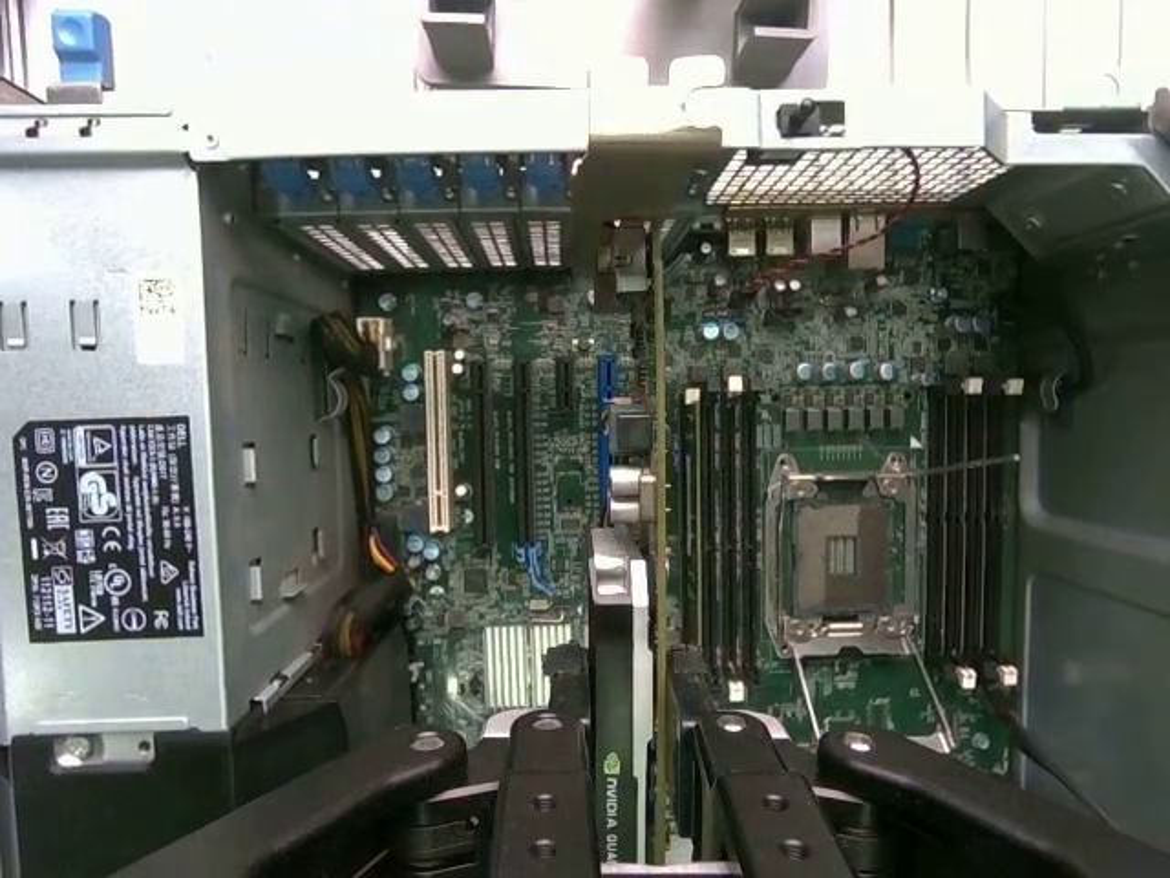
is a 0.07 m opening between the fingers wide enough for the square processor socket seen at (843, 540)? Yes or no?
Yes
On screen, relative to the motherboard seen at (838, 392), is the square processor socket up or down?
Down
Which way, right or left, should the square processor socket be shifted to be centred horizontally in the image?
Left
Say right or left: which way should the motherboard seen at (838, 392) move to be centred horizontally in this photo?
Left
